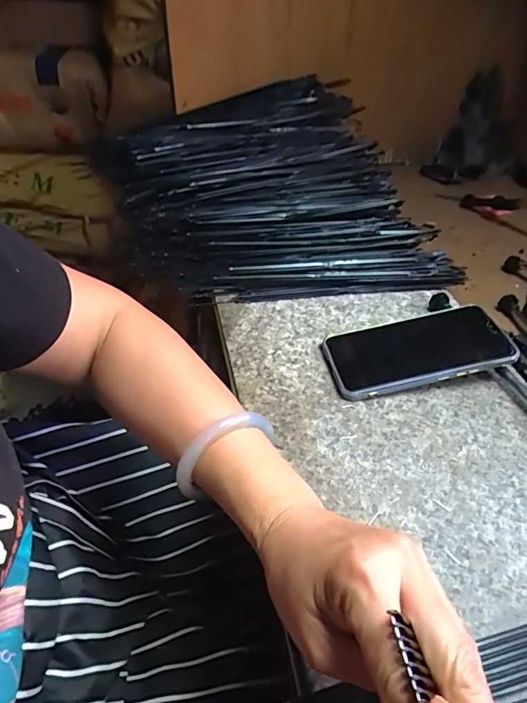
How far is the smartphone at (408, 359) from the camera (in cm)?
40.3
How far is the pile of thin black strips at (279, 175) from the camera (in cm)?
55.7
